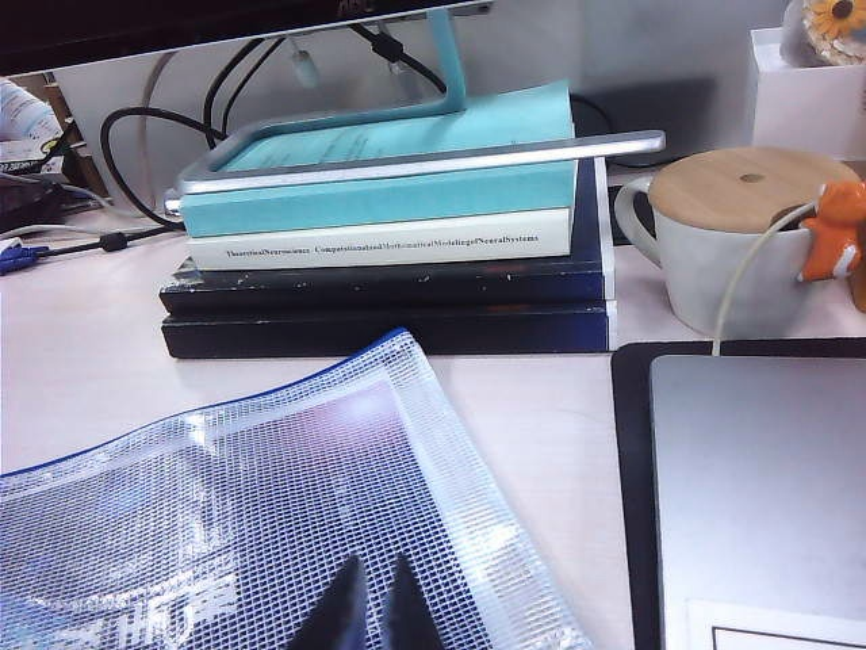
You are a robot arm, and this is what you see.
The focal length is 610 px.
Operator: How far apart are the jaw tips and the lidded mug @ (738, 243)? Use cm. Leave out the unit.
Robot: 27.1
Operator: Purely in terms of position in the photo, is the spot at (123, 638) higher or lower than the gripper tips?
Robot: Lower.
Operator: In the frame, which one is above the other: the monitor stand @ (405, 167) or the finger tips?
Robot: The monitor stand @ (405, 167).
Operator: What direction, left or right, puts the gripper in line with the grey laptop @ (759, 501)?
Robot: right
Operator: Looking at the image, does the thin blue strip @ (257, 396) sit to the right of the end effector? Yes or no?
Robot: No.
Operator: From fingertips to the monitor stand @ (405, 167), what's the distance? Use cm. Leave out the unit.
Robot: 31.4
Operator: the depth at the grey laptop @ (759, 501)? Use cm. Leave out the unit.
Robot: 22.9
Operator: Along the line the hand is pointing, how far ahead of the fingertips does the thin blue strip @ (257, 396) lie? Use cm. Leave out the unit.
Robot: 23.1
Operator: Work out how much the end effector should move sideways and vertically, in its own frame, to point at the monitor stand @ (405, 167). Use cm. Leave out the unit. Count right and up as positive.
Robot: -2.0, -3.5
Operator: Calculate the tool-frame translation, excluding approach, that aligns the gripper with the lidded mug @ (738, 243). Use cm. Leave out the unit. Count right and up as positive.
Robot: 15.1, -4.4
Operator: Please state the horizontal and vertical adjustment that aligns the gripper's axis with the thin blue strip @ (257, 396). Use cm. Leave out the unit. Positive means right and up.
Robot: -10.7, -15.1
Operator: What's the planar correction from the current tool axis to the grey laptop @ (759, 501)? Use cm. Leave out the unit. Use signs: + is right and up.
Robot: 12.5, -9.4
